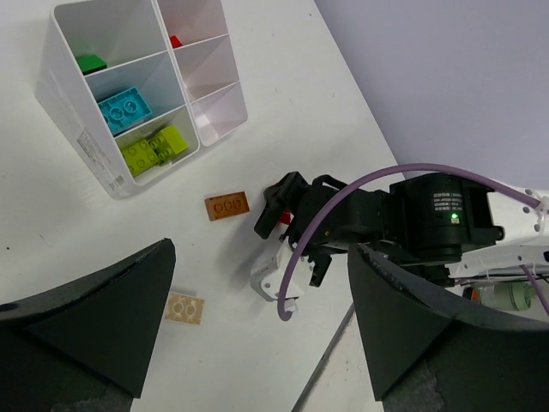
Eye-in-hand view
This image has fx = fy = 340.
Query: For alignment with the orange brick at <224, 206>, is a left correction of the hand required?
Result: yes
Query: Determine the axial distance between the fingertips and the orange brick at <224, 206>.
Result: roughly 22 centimeters
